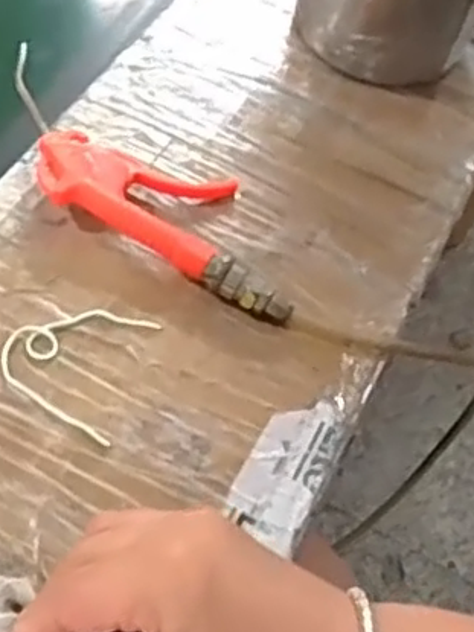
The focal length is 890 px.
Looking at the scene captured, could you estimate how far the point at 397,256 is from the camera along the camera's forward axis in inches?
23.34

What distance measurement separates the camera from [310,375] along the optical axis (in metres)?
0.528

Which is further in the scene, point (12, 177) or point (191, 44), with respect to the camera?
point (191, 44)

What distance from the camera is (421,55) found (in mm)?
660

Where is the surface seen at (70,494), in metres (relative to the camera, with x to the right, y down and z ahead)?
(-0.086, 0.091, 0.465)

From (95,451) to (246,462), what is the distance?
3.22 inches

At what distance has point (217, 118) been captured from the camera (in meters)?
0.627

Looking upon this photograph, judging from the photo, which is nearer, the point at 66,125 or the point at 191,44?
the point at 66,125

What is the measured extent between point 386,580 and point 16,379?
0.852 metres

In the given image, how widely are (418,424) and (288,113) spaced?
81.4 centimetres

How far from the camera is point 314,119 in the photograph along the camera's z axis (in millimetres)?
647

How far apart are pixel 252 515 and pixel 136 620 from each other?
0.216m

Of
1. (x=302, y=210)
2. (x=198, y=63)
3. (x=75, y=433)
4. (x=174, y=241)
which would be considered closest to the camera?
(x=75, y=433)

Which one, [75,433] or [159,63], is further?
[159,63]

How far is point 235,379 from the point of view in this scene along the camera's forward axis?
0.524 metres

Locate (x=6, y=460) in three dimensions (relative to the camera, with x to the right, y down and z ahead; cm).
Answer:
(-12.1, 7.5, 46.8)

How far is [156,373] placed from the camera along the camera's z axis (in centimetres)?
50.9

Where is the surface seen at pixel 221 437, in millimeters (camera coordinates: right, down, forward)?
(-9, 66, 498)

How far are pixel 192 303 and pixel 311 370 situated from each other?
3.18 inches

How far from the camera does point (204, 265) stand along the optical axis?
0.536m

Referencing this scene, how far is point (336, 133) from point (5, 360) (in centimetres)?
29.7

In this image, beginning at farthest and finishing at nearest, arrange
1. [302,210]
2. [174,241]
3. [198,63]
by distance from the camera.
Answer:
1. [198,63]
2. [302,210]
3. [174,241]

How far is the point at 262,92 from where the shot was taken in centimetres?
64.8
